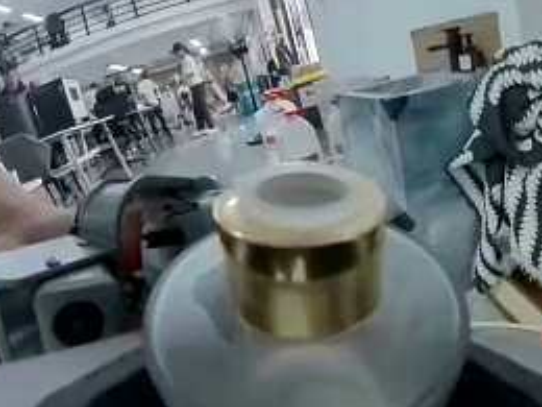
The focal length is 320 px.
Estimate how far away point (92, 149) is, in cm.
333.9
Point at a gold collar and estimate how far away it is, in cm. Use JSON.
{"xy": [299, 255], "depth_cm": 6.1}
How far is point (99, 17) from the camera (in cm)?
597.6
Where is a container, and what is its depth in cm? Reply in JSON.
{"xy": [303, 357], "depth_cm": 6.7}
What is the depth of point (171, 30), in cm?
614.5
